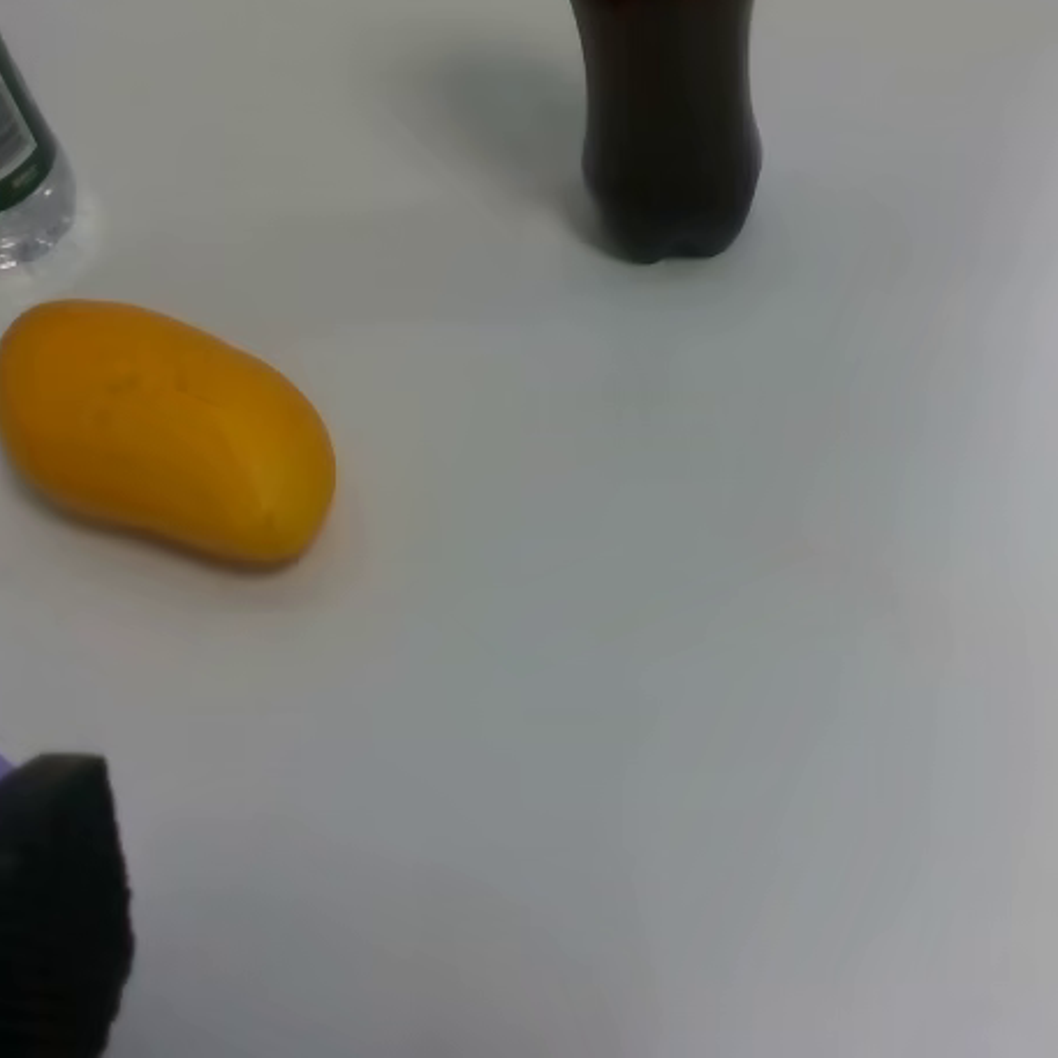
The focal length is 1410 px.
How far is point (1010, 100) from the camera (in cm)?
56.4
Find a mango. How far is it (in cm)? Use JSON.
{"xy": [156, 431], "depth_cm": 40.0}
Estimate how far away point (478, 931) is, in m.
0.367
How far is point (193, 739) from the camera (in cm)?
40.1
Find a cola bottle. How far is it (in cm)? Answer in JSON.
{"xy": [672, 156], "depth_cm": 46.6}
